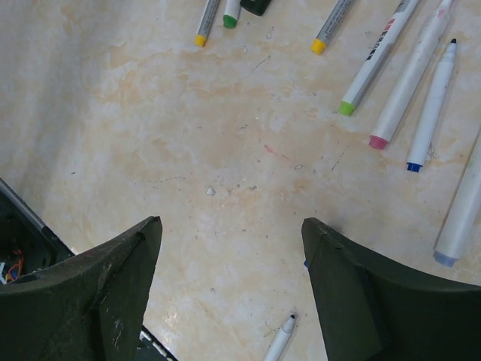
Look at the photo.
gripper approach distance the green cap near (346, 109) (inches): 3.7
sideways alignment to the magenta cap near (378, 143) (inches; count right as positive): +3.8
axial distance tip to the magenta cap near (378, 143) (inches): 2.7
side offset from the jaws to the green cap near (346, 109) (inches; count right as positive): +3.2
the blue cap near (441, 259) left-right relation to gripper: right
